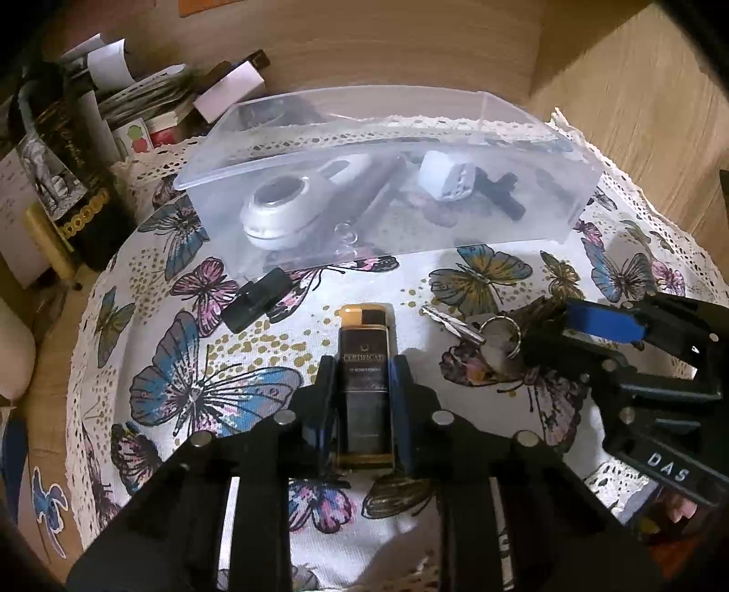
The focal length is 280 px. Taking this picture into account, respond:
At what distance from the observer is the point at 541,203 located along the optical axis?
0.501 ft

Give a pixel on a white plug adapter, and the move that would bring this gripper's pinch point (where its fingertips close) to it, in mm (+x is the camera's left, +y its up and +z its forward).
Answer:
(444,175), offset (-40, 94, -5)

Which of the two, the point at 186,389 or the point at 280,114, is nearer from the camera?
the point at 186,389

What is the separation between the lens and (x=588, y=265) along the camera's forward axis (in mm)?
173

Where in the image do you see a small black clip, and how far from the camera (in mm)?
[257,298], 145 mm

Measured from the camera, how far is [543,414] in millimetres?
109

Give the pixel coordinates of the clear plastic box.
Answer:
(538, 227)

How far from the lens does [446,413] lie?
0.260 feet

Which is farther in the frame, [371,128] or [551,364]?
[371,128]

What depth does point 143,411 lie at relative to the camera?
0.102 metres

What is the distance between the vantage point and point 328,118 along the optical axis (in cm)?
23.9

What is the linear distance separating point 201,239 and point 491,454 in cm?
20.9

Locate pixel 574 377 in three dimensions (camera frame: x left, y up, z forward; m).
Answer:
(-0.092, -0.036, 0.094)

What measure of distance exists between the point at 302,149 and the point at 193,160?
174mm

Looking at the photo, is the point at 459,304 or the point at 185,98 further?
the point at 185,98

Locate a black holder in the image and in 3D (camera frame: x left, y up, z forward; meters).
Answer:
[501,191], at (-0.079, 0.060, 0.140)

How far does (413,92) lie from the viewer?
0.702 feet

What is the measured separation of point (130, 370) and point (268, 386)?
8.9 centimetres

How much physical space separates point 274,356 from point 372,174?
97 mm

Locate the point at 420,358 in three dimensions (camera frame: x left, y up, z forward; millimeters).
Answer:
(-27, -31, 131)

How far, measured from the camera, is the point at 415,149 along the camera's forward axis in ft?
0.363
